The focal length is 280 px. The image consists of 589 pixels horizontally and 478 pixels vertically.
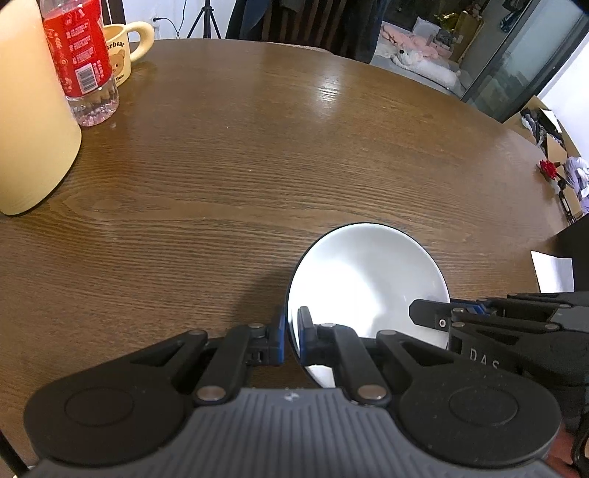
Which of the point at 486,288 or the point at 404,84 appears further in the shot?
the point at 404,84

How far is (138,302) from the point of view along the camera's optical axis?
0.619 ft

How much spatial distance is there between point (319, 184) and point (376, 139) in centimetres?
12.0

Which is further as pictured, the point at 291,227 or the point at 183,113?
the point at 183,113

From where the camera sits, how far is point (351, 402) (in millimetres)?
56

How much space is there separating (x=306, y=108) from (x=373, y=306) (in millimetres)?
255

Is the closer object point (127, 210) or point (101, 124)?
point (127, 210)

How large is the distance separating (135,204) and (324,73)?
1.105ft

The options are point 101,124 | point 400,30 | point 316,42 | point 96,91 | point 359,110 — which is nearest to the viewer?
point 96,91

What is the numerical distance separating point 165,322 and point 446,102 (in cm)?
58.5

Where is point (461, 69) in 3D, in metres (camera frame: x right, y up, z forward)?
(2.188, 2.287, 2.513)

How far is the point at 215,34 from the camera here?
116.7 centimetres

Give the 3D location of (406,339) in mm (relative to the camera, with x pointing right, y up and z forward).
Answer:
(40, -33, 87)

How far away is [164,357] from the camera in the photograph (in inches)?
3.01

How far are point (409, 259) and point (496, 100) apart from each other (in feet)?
9.735

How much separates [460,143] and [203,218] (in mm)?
414

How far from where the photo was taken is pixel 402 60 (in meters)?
2.010

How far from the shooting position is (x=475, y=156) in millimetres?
374

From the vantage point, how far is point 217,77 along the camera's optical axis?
1.033 feet

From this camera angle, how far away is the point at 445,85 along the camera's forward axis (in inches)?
81.89

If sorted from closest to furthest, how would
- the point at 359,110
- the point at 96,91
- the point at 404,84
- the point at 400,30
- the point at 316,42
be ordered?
the point at 96,91, the point at 359,110, the point at 404,84, the point at 316,42, the point at 400,30

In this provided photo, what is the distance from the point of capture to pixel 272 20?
2.524 ft

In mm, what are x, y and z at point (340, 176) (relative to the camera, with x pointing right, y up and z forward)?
(51, 73, 280)
